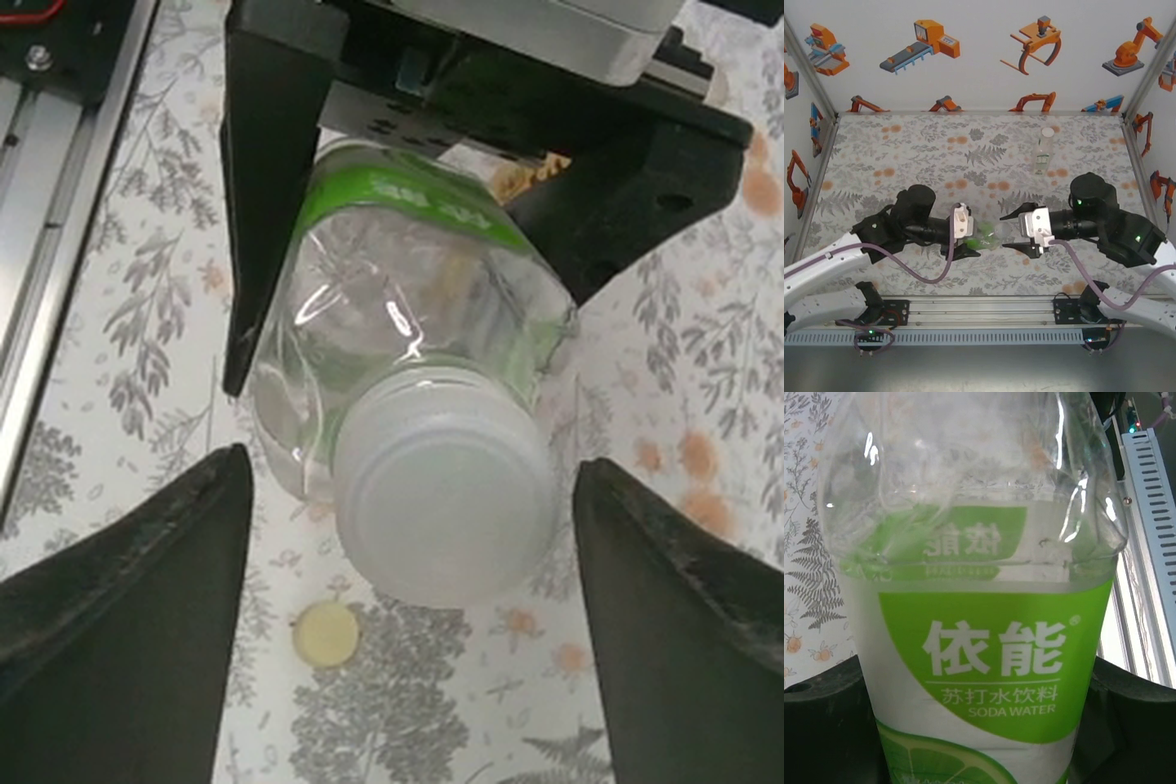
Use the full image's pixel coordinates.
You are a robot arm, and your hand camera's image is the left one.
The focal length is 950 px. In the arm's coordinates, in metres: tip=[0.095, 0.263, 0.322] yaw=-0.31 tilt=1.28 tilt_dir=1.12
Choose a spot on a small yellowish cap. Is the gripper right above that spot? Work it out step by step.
Small yellowish cap: pixel (334, 632)
Going straight down, the gripper lands at: (410, 476)
Gap right in the picture ≈ 0.099 m, ignoring height (the point only appears left of the landing spot because of the viewpoint)
Gap up in the picture ≈ 0.008 m, ignoring height (the point only appears below the landing spot because of the viewpoint)
Picture right, in the arm's axes = (cos(yaw), sin(yaw)) = (cos(-0.31), sin(-0.31)) = (0.952, -0.305)
Picture up, in the arm's axes = (-sin(yaw), cos(yaw)) = (0.305, 0.952)
Move = gap right × picture right + gap up × picture up = 0.099 × (0.952, -0.305) + 0.008 × (0.305, 0.952) = (0.097, -0.023) m
New position = tip + move = (0.095, 0.263) + (0.097, -0.023) = (0.192, 0.240) m
Length of the move = √(0.097² + (-0.023)²) = 0.100 m
Lined up (within 0.02 m)? 0.100 ≥ 0.02, so no
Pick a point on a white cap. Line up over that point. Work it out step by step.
White cap: pixel (442, 492)
Going straight down, the gripper lands at: (410, 476)
Gap right in the picture ≈ -0.001 m
Gap up in the picture ≈ -0.006 m
Picture right, in the arm's axes = (cos(yaw), sin(yaw)) = (cos(-0.31), sin(-0.31)) = (0.952, -0.305)
Picture up, in the arm's axes = (-sin(yaw), cos(yaw)) = (0.305, 0.952)
Move = gap right × picture right + gap up × picture up = -0.001 × (0.952, -0.305) + (-0.006) × (0.305, 0.952) = (-0.003, -0.005) m
New position = tip + move = (0.095, 0.263) + (-0.003, -0.005) = (0.092, 0.258) m
Length of the move = √((-0.003)² + (-0.005)²) = 0.006 m
Lined up before moving (within 0.02 m)? 0.006 < 0.02, so yes
